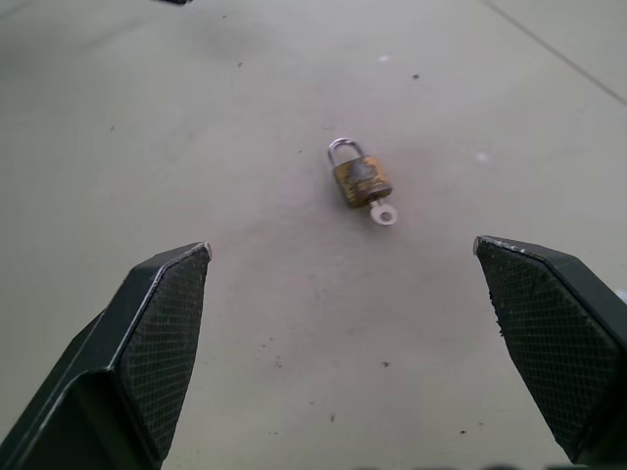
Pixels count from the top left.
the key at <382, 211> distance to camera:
0.197 m
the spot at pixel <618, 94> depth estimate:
0.237 m
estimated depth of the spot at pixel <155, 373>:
0.066 m
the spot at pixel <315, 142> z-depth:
0.229 m
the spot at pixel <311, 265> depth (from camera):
0.190 m
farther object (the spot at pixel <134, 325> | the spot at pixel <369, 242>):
the spot at pixel <369, 242>
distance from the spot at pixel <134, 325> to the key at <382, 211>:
0.153 m
